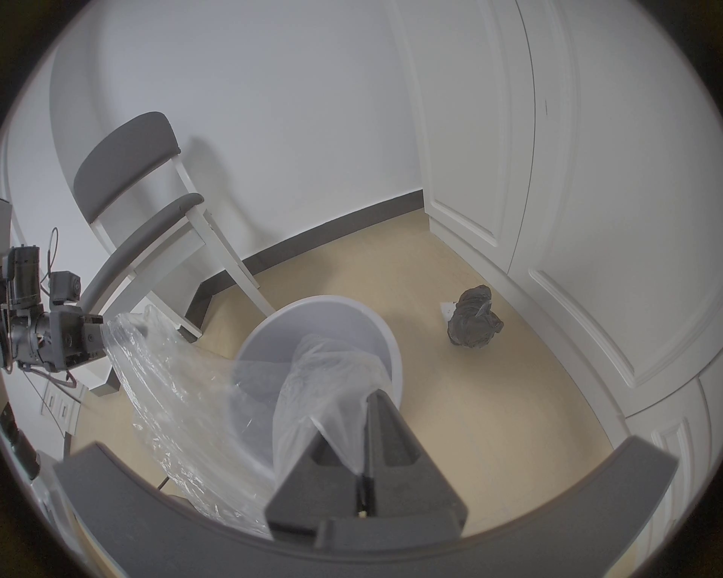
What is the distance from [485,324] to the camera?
0.280 m

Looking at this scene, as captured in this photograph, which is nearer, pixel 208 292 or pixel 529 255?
pixel 529 255

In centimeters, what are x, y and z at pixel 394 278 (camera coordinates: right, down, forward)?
(10.5, -3.7, 61.2)

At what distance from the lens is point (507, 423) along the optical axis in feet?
0.875

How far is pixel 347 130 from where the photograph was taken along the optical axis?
591mm

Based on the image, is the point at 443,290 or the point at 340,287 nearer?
the point at 443,290

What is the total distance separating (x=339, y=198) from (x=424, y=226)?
1.240 feet

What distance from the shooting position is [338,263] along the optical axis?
746 mm

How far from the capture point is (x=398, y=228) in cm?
81.2

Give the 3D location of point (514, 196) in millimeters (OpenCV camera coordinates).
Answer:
(290, -176, 286)

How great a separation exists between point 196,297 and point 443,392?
1.042 metres

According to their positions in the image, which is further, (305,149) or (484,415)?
(305,149)

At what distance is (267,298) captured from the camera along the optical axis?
28.13 inches

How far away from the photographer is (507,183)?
28.8 centimetres

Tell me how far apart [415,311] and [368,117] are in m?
0.711

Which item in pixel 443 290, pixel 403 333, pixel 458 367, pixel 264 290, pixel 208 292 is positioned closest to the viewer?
pixel 458 367

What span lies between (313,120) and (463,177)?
0.546 metres

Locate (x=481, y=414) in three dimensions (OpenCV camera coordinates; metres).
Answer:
(0.230, 0.239, 0.297)

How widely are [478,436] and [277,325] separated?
0.408 meters

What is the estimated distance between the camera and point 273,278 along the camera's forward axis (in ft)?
2.616

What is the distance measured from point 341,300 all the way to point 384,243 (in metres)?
0.549

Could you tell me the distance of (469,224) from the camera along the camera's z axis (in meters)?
0.468

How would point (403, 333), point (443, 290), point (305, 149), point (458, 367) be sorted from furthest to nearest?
1. point (305, 149)
2. point (443, 290)
3. point (403, 333)
4. point (458, 367)
